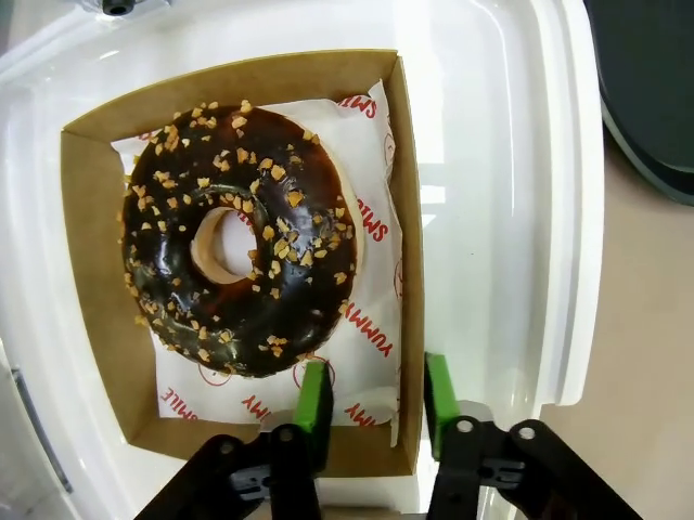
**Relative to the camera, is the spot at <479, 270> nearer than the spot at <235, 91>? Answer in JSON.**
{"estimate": false}

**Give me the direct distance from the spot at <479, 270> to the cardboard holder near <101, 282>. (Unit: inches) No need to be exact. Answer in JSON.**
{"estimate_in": 6}

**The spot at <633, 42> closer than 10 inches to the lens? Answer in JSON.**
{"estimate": true}

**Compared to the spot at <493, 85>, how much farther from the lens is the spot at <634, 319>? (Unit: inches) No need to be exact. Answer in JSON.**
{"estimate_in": 1}

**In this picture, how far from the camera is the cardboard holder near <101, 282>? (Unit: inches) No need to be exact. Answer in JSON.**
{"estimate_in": 6}

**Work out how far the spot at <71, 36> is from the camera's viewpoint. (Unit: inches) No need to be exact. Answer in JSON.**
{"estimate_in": 5}

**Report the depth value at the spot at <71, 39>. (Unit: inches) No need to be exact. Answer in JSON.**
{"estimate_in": 5}

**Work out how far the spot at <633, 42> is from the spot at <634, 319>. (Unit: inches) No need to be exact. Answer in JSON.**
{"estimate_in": 5}

